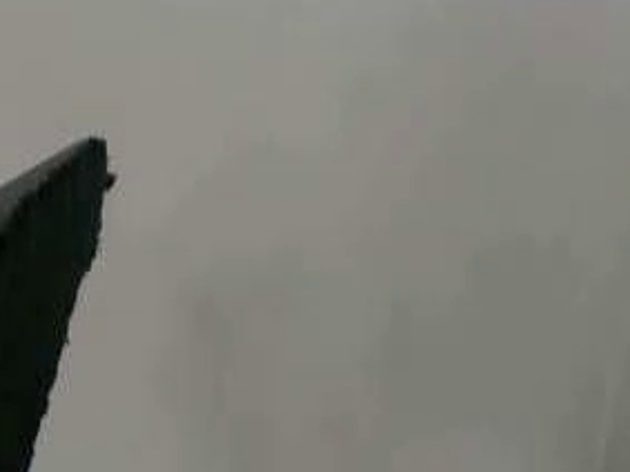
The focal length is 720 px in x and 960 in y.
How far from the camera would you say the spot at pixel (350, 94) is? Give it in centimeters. 36.5
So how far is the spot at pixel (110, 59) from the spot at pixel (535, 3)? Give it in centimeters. 21.2
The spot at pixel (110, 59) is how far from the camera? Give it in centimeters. 35.7
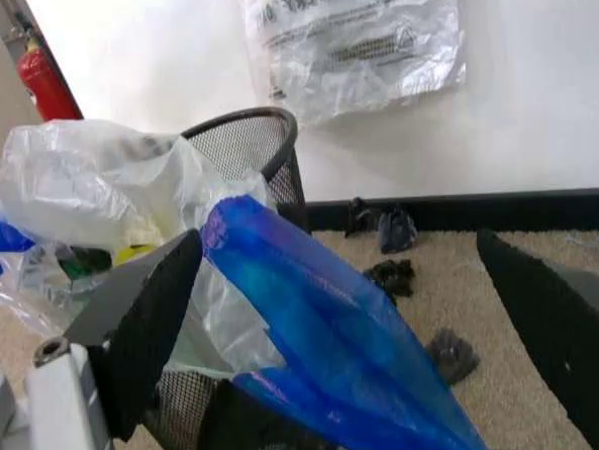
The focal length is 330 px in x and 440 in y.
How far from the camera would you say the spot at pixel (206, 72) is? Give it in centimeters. 63.6
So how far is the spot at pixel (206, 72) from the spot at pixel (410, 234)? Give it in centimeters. 44.2
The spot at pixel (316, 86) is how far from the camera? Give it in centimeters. 43.3
